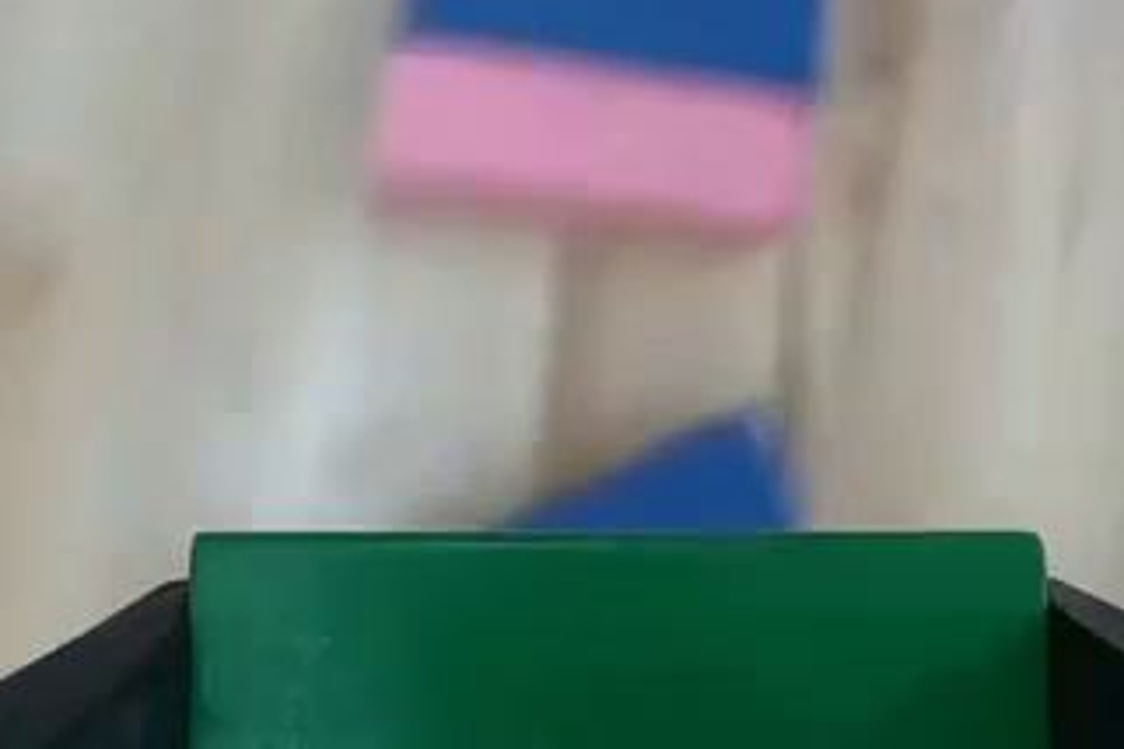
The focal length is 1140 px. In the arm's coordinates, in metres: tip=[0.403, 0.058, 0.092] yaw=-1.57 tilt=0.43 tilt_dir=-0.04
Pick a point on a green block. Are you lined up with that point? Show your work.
Green block: pixel (618, 677)
Spot straight below the gripper: (635, 641)
Offset right in the image ≈ -0.003 m
Offset up in the image ≈ -0.001 m
Image right, in the arm's axes = (cos(yaw), sin(yaw)) = (cos(-1.57), sin(-1.57)) = (0.001, -1.000)
Image up, in the arm's axes = (-sin(yaw), cos(yaw)) = (1.000, 0.001)
Move = offset right · image right + offset up · image up = -0.003 · (0.001, -1.000) + (-0.001) · (1.000, 0.001) = (-0.001, 0.003) m
Target = tip + move = (0.403, 0.058) + (-0.001, 0.003) = (0.402, 0.061) m
Distance to move = √((-0.001)² + 0.003²) = 0.003 m
Lined up (within 0.02 m)? 0.003 < 0.02, so yes
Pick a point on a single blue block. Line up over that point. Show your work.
Single blue block: pixel (681, 481)
Spot straight below the gripper: (635, 641)
Offset right in the image ≈ 0.018 m
Offset up in the image ≈ 0.019 m
Image right, in the arm's axes = (cos(yaw), sin(yaw)) = (cos(-1.57), sin(-1.57)) = (0.001, -1.000)
Image up, in the arm's axes = (-sin(yaw), cos(yaw)) = (1.000, 0.001)
Move = offset right · image right + offset up · image up = 0.018 · (0.001, -1.000) + 0.019 · (1.000, 0.001) = (0.019, -0.018) m
Target = tip + move = (0.403, 0.058) + (0.019, -0.018) = (0.422, 0.040) m
Distance to move = √(0.019² + (-0.018)²) = 0.026 m
Lined up before the move (within 0.02 m)? 0.026 ≥ 0.02, so no
